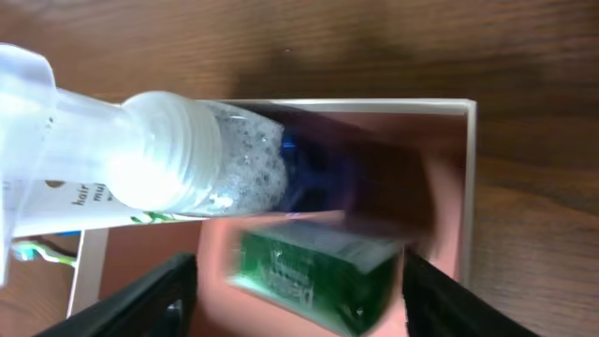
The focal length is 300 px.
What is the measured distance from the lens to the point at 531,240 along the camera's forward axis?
0.483 ft

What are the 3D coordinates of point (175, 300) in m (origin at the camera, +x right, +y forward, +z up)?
(-0.033, 0.081, -0.036)

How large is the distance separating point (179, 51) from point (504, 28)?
10.24 inches

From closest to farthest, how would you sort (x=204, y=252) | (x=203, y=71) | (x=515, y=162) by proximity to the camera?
(x=515, y=162) < (x=204, y=252) < (x=203, y=71)

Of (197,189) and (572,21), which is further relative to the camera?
(572,21)

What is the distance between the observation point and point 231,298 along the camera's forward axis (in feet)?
0.744

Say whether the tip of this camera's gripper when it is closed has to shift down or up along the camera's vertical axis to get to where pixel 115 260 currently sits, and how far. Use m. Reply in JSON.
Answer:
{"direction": "down", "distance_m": 0.023}

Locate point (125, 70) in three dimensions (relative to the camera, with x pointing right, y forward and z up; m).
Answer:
(-0.186, 0.328, 0.105)

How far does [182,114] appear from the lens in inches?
3.68

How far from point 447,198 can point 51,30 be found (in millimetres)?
545

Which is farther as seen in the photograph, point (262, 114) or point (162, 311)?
point (262, 114)

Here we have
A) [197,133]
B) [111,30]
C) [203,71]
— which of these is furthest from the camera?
[111,30]

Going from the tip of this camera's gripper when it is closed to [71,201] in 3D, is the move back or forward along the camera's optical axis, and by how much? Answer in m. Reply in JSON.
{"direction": "forward", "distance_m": 0.029}

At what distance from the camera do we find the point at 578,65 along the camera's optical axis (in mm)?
146

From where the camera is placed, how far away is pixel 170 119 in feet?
0.298

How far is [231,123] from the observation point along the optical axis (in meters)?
0.104

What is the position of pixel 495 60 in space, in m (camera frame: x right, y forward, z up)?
(0.108, 0.163, 0.058)

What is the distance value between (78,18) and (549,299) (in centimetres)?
54.2

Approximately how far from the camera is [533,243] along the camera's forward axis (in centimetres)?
14.6

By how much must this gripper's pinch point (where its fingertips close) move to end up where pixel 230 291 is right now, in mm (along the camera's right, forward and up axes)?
(-49, 133, -59)

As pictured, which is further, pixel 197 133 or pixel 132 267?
pixel 132 267

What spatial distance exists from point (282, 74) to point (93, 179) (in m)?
0.167

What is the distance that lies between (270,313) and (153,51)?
27.3cm

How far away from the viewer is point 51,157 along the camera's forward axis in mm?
74

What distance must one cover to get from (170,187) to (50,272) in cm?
38.9

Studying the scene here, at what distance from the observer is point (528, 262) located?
0.147m

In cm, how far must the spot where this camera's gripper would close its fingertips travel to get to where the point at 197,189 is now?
4.2
